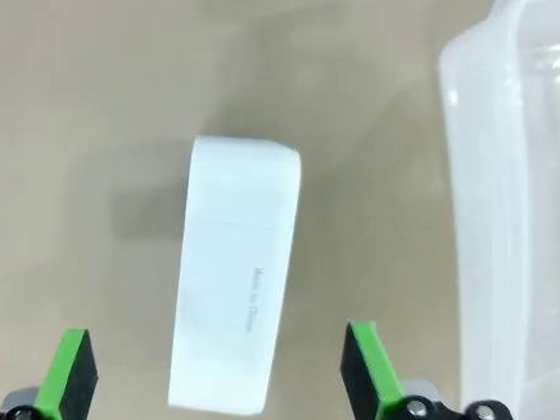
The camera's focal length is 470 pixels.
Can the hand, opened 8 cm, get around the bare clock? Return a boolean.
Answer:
True
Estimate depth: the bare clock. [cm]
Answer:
19.9
